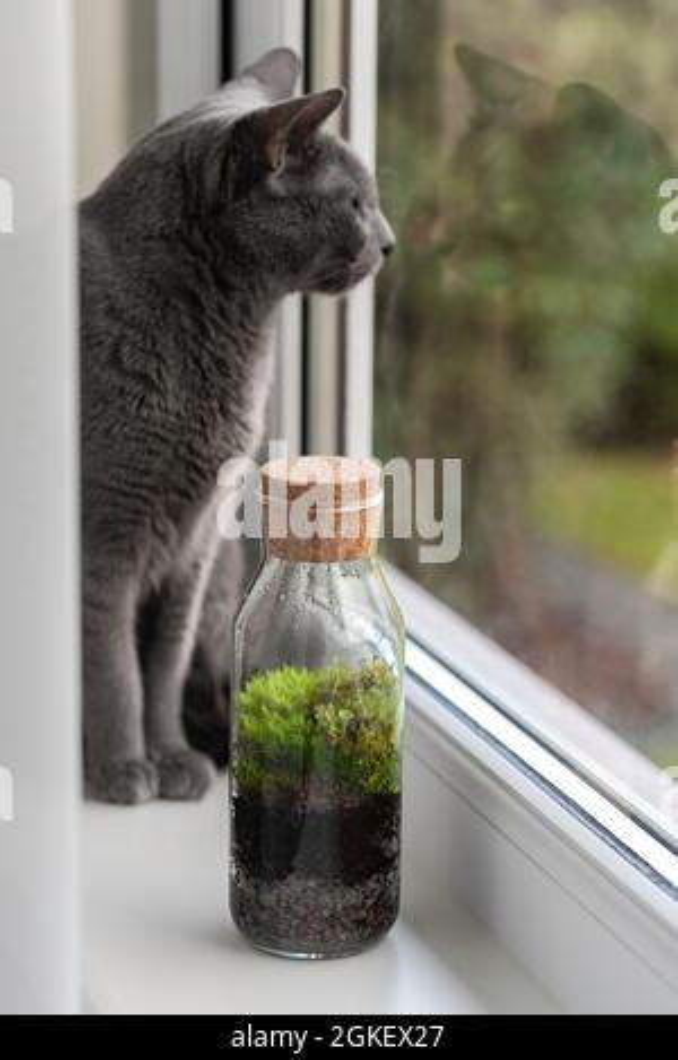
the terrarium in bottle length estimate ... 0.27 metres
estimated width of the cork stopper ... 0.06 metres
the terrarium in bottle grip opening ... 0.09 metres
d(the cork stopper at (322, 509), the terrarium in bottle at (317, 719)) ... 0.12 metres
